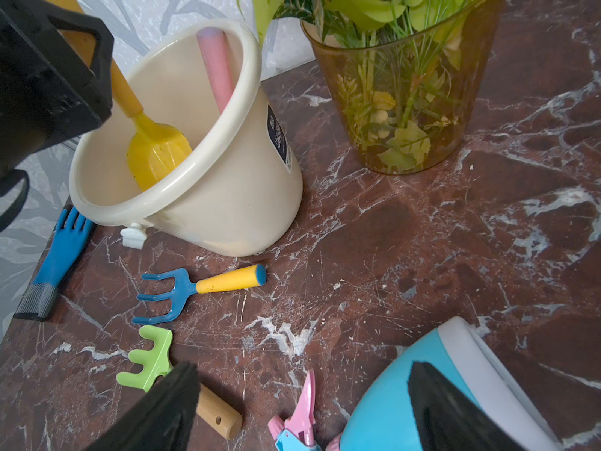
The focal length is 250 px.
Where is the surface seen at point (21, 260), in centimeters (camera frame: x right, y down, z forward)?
(-66.7, 7.7, 60.8)

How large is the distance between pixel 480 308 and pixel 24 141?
0.353 m

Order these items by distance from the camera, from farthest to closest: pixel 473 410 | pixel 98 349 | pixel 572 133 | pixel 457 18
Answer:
pixel 98 349, pixel 572 133, pixel 457 18, pixel 473 410

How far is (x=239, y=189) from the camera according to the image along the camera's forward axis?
237 millimetres

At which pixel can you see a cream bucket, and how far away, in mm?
(239, 186), 234 mm

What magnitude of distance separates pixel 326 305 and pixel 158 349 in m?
0.238

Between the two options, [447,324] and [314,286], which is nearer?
[447,324]

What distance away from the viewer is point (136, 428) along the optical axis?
64 millimetres

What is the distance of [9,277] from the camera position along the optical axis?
1.925 ft

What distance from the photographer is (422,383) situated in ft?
0.285

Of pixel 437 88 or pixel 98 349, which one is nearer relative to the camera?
pixel 437 88

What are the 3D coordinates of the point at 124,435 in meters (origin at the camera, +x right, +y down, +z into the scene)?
(-0.043, 0.048, 0.062)

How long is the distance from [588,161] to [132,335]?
594 millimetres

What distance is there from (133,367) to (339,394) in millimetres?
300

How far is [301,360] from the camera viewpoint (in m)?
0.276

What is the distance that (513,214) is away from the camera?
0.826 feet

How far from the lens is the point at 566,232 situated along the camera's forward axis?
0.754 ft

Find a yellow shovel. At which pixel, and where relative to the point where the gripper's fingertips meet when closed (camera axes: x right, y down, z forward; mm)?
[156,152], offset (-147, -120, 163)

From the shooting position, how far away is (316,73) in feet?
1.496
